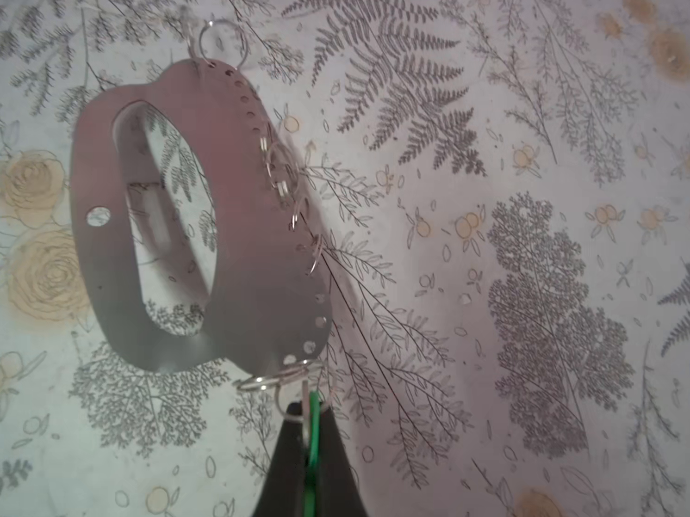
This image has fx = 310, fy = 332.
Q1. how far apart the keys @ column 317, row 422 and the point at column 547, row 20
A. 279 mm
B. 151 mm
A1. A. 279 mm

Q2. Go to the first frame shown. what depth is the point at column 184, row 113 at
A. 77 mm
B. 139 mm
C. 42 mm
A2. B. 139 mm

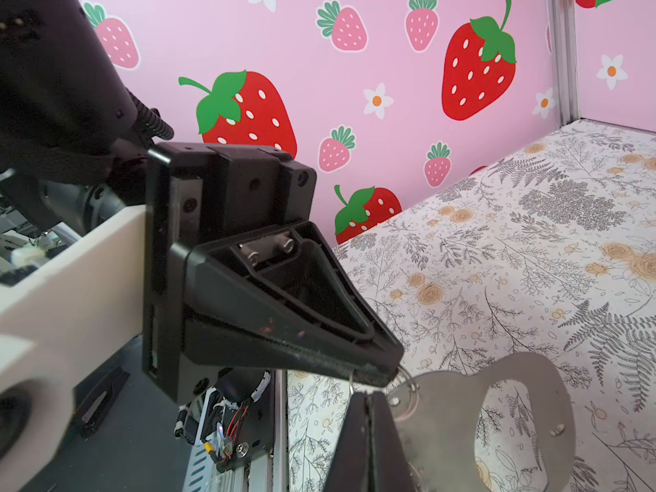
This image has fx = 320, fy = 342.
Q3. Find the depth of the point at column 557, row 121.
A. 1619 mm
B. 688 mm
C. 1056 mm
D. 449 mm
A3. B. 688 mm

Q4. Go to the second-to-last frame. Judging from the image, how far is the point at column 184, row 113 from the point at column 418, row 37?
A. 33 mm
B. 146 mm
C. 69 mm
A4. B. 146 mm

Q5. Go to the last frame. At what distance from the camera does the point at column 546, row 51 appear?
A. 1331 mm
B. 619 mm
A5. B. 619 mm

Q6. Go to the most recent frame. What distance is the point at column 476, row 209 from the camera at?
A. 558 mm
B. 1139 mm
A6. A. 558 mm

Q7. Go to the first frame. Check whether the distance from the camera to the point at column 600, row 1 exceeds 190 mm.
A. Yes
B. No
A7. A. Yes

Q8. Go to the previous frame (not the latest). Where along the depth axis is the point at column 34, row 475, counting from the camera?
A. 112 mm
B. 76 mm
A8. A. 112 mm

